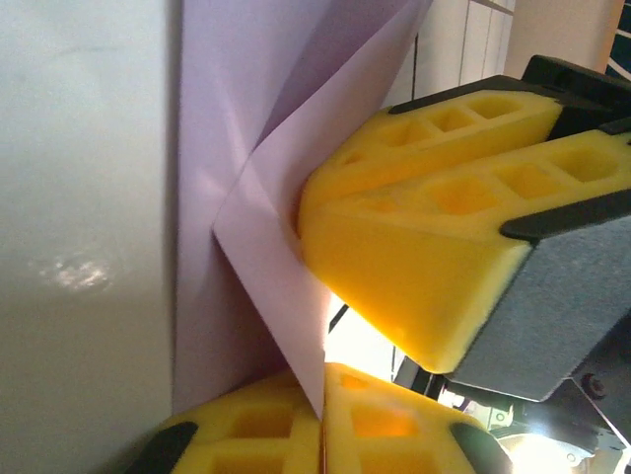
**Question:** how far behind point x=281, y=334, depth-wise, is point x=352, y=354, in inches? No need to be exact.
**Answer:** 3 inches

**Question:** How far from point x=352, y=354 is point x=145, y=214, in inches? No need to be exact.
**Answer:** 4 inches

